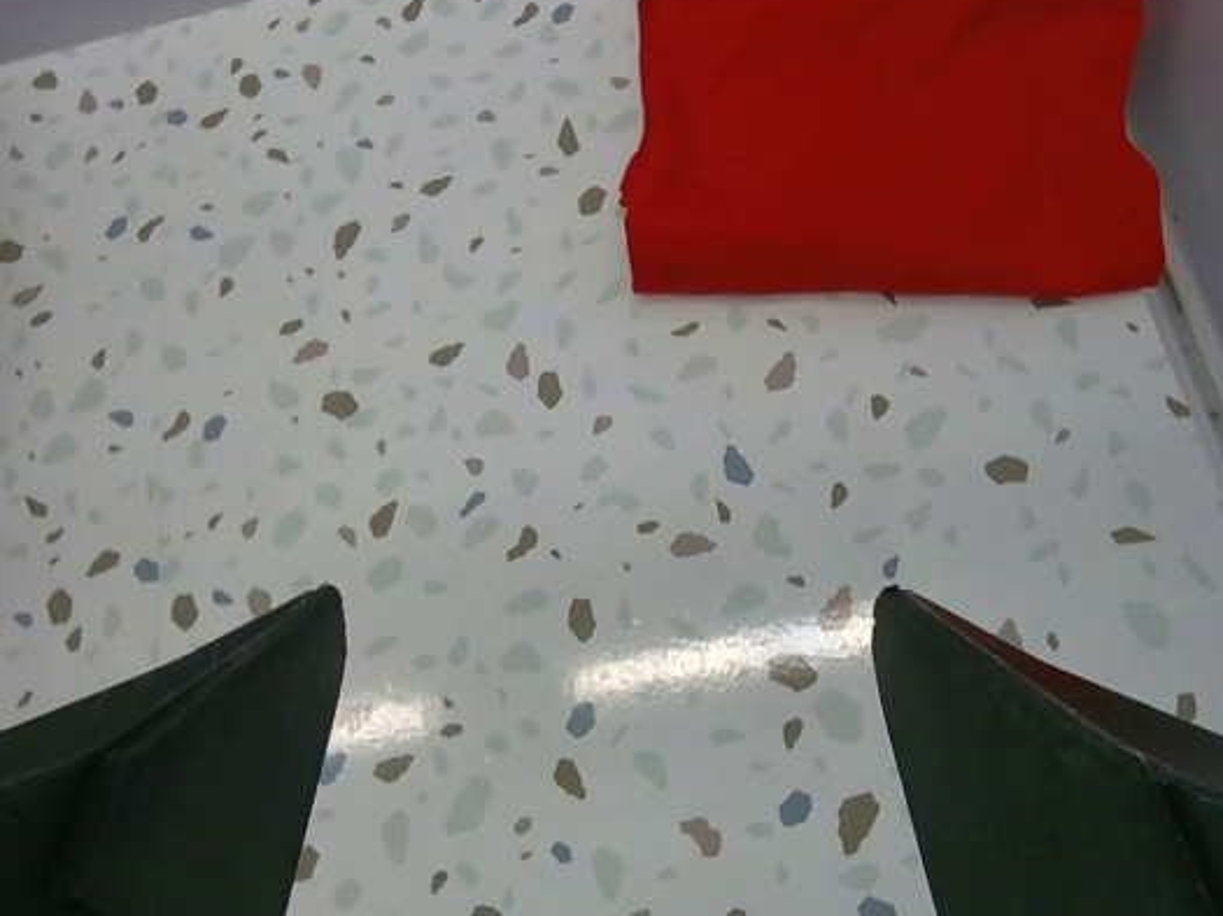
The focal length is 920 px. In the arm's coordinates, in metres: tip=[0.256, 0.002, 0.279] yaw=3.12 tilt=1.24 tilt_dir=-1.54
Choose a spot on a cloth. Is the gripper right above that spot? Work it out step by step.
Cloth: at (879, 115)
Going straight down, the gripper lands at: (711, 755)
Error right in the image ≈ 0.096 m
Error up in the image ≈ 0.303 m
Image right, in the arm's axes = (cos(yaw), sin(yaw)) = (cos(3.12), sin(3.12)) = (-1.000, 0.022)
Image up, in the arm's axes = (-sin(yaw), cos(yaw)) = (-0.022, -1.000)
Move = error right × image right + error up × image up = 0.096 × (-1.000, 0.022) + 0.303 × (-0.022, -1.000) = (-0.103, -0.301) m
Target = tip + move = (0.256, 0.002) + (-0.103, -0.301) = (0.153, -0.299) m
Distance to move = √((-0.103)² + (-0.301)²) = 0.318 m
Lined up (within 0.02 m)? 0.318 ≥ 0.02, so no
